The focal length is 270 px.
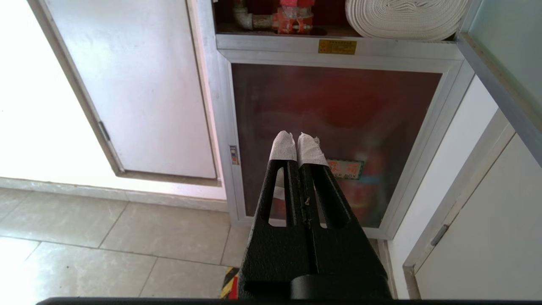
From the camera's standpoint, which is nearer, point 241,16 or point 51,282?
point 241,16

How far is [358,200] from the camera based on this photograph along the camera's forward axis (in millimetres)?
1058

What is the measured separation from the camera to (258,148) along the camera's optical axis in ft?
3.12

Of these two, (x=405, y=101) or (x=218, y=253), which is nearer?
(x=405, y=101)

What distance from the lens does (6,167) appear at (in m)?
1.50

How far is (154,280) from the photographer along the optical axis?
3.957 ft

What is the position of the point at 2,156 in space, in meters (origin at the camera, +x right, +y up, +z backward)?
(-1.456, -0.016, -1.454)

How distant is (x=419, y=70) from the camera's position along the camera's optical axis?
706mm

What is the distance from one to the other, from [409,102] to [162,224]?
1.29 m

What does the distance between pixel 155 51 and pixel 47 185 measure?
115.2cm

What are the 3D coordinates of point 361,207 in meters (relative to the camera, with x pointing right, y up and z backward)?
(0.353, -0.212, -1.082)

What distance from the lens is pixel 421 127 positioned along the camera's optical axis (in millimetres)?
808

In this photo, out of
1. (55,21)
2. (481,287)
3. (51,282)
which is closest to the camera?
(481,287)

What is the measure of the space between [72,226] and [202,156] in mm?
803

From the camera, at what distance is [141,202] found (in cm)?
154.2

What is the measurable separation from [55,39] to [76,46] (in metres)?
0.07

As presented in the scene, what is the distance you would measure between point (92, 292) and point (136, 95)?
0.87 m

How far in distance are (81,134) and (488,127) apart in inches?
60.91

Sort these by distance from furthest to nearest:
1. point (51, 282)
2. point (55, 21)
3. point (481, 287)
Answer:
point (51, 282) → point (55, 21) → point (481, 287)

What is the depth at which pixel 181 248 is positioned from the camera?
4.378 ft

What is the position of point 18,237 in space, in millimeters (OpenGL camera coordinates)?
(-1285, -419, -1362)

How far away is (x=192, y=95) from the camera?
3.618 ft

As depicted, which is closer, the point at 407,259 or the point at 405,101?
the point at 405,101
